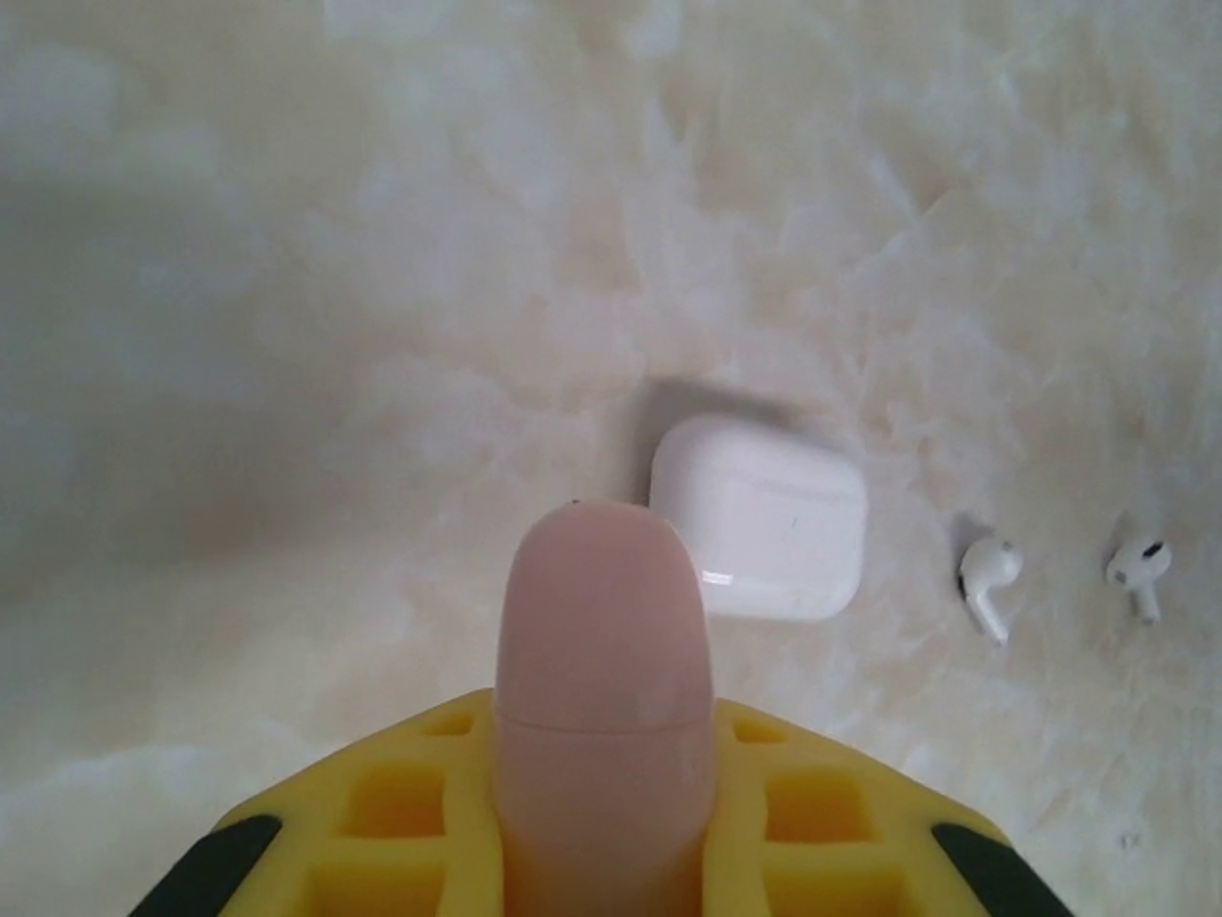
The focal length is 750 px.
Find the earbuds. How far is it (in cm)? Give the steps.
Location: (990, 583)
Edges: (979, 624), (996, 538)
Size in the image = √((996 - 979)² + (624 - 538)²) = 88 px
Physical size ≈ 2.7 cm
Distance = focal length × physical size / size in the image = 750 × 2.7 / 88 = 23.0 cm
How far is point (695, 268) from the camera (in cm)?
18.9
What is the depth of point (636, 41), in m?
0.19
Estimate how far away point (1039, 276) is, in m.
0.27
